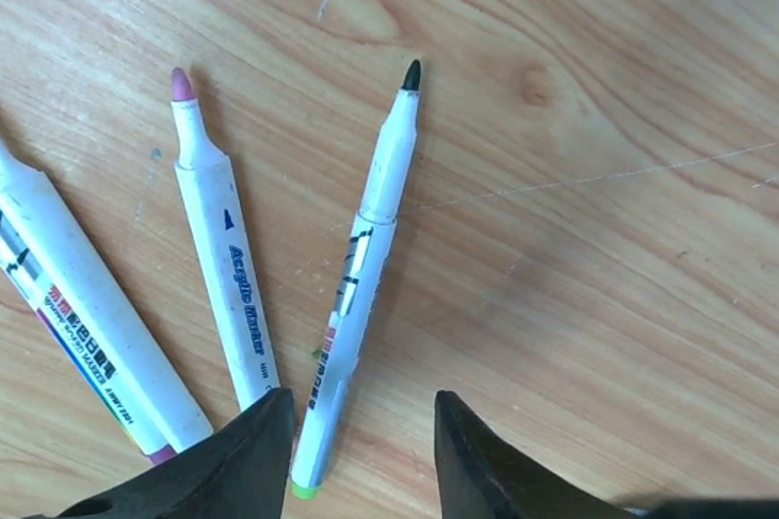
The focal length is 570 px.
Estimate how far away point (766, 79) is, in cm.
11.9
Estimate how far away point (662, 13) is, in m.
0.113
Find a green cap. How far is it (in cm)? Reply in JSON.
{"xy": [305, 493], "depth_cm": 18.4}
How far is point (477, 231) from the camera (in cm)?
14.1
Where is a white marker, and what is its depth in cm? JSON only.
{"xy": [28, 199], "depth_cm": 13.2}
